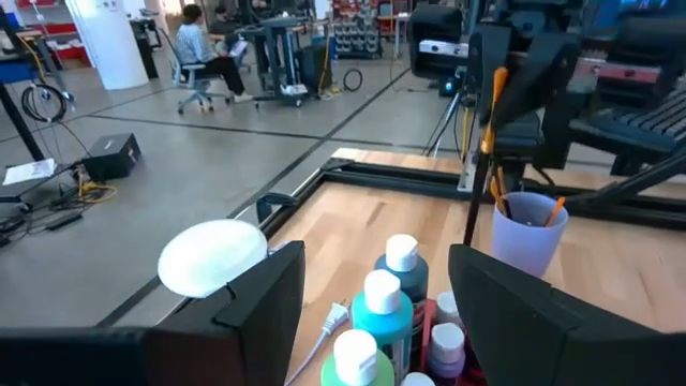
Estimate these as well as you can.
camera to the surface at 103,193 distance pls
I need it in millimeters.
Approximately 2664mm.
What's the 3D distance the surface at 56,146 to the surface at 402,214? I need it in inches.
About 156.6in apart.
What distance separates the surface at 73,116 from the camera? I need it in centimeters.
The depth is 442.4cm.
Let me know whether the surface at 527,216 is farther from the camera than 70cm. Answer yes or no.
no
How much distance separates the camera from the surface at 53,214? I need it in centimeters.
Roughly 241.7cm from the viewpoint.
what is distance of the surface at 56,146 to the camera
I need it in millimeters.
Somewhere near 3308mm.
